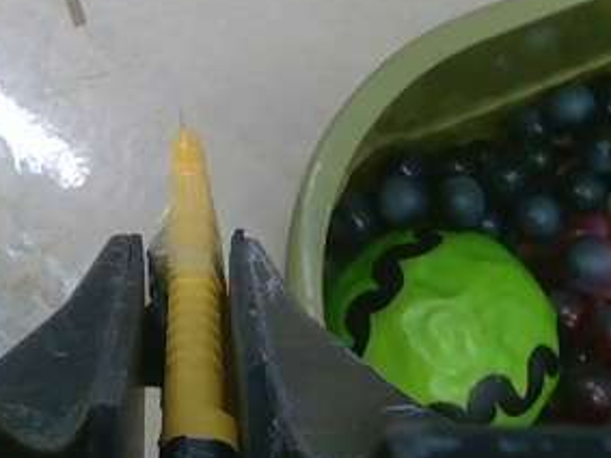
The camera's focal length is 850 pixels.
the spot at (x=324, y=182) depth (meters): 0.210
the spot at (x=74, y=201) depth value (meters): 0.369
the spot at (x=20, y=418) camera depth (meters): 0.074
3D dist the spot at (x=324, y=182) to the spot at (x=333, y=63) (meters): 0.193
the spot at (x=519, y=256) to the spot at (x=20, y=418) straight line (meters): 0.271
